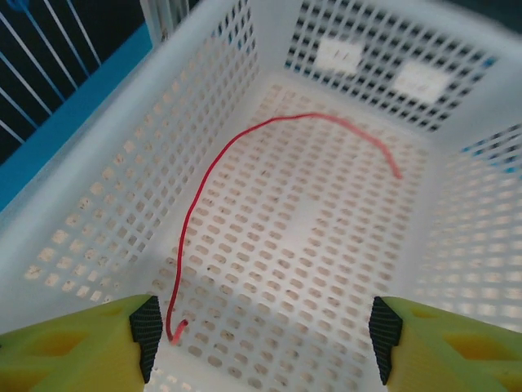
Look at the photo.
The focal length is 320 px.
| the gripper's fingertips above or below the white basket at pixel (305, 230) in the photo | below |
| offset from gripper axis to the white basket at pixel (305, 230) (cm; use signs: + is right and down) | (3.3, 7.5) |
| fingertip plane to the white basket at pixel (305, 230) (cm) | 15.8 |
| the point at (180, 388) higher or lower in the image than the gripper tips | lower |
